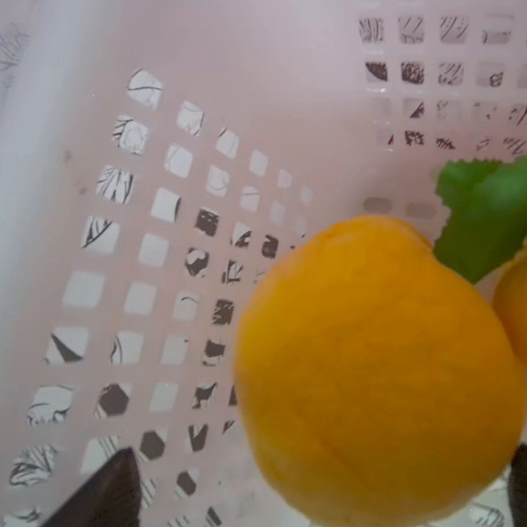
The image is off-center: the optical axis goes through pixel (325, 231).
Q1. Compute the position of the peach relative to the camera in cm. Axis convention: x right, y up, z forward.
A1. (1.1, -2.7, 8.5)

